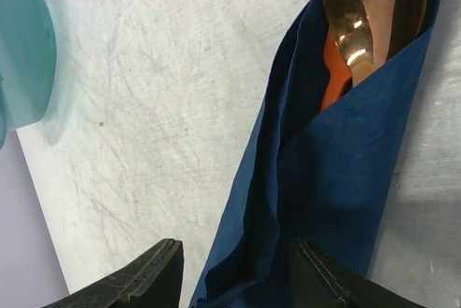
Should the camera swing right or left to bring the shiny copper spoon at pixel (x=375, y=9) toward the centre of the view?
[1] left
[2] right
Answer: 2
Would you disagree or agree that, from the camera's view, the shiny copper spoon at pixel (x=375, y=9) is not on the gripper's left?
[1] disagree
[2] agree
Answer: 2
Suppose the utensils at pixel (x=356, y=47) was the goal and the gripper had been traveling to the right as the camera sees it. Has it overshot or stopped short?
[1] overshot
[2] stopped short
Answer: 2
